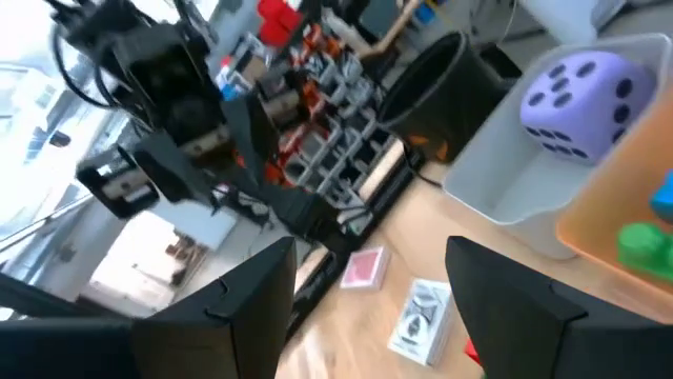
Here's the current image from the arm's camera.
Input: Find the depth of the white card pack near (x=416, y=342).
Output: Roughly 14.7 inches from the viewpoint.
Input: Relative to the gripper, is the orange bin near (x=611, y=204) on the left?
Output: No
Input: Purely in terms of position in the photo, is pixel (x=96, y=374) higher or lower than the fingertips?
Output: Pixel (x=96, y=374) is lower in the photo.
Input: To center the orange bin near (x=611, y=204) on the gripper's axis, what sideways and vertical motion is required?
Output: The sideways and vertical offset from the gripper's axis to the orange bin near (x=611, y=204) is 8.0 inches to the right and 1.8 inches down.
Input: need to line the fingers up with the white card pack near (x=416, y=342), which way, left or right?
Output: Pretty sure it's right.
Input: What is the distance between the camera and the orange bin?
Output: Estimated at 10.3 inches.
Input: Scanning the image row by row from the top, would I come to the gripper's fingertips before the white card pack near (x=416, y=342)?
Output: Yes.
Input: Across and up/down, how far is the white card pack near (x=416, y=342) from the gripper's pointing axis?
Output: Go 3.0 inches to the right and 9.1 inches down.
